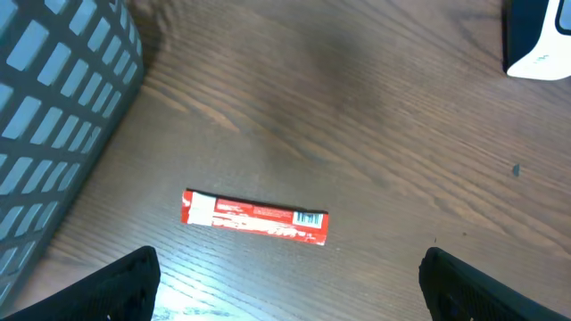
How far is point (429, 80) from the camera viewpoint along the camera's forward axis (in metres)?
0.36

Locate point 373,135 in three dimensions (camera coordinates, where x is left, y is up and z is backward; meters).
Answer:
(-0.102, 0.030, -0.346)

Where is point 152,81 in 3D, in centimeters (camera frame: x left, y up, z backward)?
(15.3, 9.0, -32.5)

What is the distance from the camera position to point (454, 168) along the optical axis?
35.3 cm

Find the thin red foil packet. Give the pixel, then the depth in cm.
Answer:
(256, 217), 31.6 cm

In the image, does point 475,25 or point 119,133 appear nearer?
point 119,133

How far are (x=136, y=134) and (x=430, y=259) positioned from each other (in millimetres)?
315

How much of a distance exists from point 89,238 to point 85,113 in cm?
13.6

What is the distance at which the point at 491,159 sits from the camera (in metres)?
0.36

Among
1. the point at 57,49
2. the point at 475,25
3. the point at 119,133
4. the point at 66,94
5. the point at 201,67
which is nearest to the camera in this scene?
the point at 57,49

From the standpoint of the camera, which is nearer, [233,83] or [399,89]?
[233,83]

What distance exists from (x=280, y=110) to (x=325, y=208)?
0.406 ft

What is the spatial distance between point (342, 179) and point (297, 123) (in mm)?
83

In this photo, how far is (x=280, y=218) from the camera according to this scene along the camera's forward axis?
318 millimetres

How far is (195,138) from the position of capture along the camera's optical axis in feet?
1.06

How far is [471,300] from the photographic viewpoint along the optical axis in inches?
2.70

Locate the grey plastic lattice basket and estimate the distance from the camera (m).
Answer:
(53,106), 0.198 m

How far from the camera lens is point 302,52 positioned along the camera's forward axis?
0.35 meters

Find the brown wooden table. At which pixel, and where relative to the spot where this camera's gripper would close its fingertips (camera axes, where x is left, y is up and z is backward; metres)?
[375, 116], offset (-0.107, 0.088, -0.255)

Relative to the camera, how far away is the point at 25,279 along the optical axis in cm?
28.1
